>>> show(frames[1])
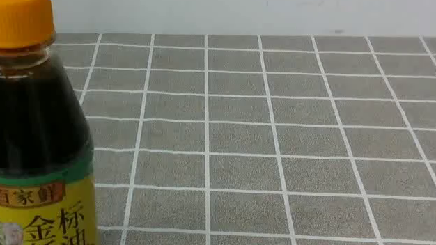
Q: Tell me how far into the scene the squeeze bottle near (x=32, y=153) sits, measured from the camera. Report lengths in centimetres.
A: The squeeze bottle near (x=32, y=153) lies at roughly 25.6 centimeters from the camera.
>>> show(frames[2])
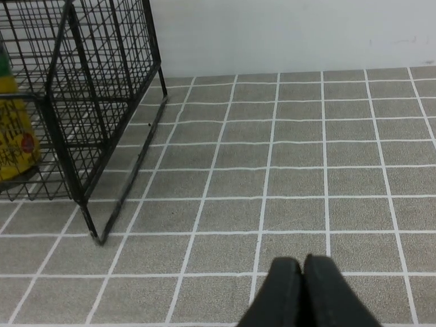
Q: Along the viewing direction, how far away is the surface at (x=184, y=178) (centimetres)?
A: From the viewpoint of this photo, the surface at (x=184, y=178) is 43.8 centimeters away.
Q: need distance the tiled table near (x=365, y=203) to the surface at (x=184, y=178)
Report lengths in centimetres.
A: In the real scene, the tiled table near (x=365, y=203) and the surface at (x=184, y=178) are separated by 15.2 centimeters, point to point.
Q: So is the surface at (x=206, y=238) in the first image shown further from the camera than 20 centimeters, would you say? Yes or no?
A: yes
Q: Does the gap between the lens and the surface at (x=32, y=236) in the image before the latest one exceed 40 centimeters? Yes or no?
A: no
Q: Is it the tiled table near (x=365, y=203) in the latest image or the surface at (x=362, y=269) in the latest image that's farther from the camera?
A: For the tiled table near (x=365, y=203) in the latest image versus the surface at (x=362, y=269) in the latest image, the deeper object is the tiled table near (x=365, y=203) in the latest image.
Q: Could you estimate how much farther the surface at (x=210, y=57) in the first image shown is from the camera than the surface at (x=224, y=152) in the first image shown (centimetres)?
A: The camera's distance to the surface at (x=210, y=57) in the first image shown is greater than its distance to the surface at (x=224, y=152) in the first image shown by 12.4 centimeters.
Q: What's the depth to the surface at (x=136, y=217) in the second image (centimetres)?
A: The z-distance from the camera to the surface at (x=136, y=217) in the second image is 40.1 centimeters.
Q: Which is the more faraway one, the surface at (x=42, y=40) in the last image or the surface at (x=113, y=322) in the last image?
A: Between the surface at (x=113, y=322) in the last image and the surface at (x=42, y=40) in the last image, the one that lies farther from the camera is the surface at (x=42, y=40) in the last image.
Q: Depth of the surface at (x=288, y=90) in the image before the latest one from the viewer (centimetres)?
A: Along the camera's viewing axis, the surface at (x=288, y=90) in the image before the latest one is 51.7 centimeters out.
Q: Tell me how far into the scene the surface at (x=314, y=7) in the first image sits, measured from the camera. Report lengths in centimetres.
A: The surface at (x=314, y=7) in the first image is at a depth of 59.0 centimeters.
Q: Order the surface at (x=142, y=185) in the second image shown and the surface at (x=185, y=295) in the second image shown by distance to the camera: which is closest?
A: Comparing how far the surface at (x=142, y=185) in the second image shown and the surface at (x=185, y=295) in the second image shown are from the camera, the nearer is the surface at (x=185, y=295) in the second image shown.
